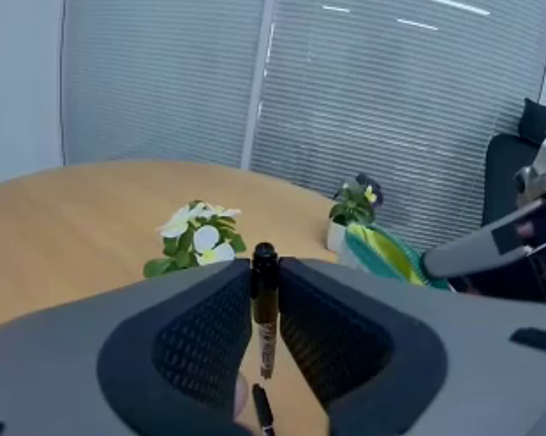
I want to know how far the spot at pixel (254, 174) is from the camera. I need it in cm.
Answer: ~76.9 cm.
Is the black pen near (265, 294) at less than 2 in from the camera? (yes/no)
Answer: No.
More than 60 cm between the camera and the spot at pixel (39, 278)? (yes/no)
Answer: No.
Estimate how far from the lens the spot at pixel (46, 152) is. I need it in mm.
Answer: ~1142 mm.
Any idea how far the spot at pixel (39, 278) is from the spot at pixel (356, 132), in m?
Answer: ~0.958 m.
